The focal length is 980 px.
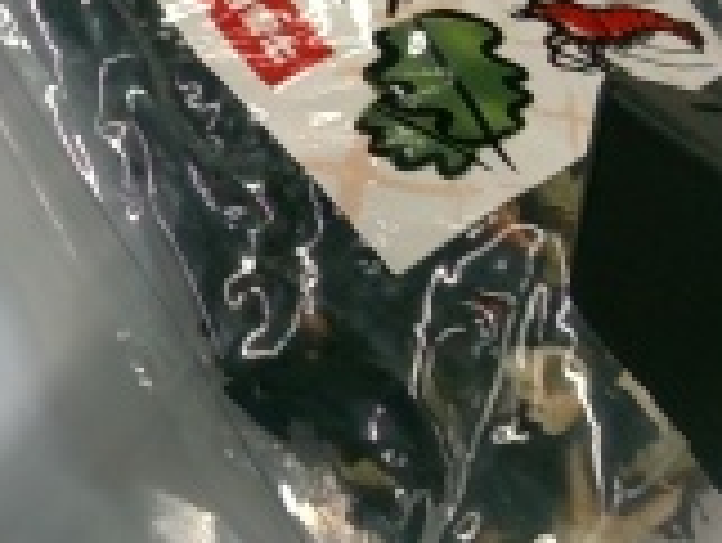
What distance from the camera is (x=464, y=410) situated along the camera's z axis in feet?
0.45

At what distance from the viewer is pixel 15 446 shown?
13.0cm

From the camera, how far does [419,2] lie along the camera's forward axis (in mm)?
161

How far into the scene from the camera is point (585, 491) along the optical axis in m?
0.14

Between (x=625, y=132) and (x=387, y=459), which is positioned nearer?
(x=625, y=132)

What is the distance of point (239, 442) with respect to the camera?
130 millimetres

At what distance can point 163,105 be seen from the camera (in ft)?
0.46

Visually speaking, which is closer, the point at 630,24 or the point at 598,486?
the point at 598,486

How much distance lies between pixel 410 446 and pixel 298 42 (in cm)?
6.3

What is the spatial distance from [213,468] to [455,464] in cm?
3.2

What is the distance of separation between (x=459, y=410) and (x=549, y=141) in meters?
0.05

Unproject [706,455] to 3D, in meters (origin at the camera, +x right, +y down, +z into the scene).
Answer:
(0.032, 0.017, 0.100)

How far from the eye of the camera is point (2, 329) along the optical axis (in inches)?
5.33

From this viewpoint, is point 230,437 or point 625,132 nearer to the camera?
point 625,132

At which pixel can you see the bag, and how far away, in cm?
(334,105), 14.6 cm

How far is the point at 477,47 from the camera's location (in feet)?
0.53

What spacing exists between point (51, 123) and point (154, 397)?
0.139 ft

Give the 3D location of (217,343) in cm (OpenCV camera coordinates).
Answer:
(-1.9, 1.0, 13.0)
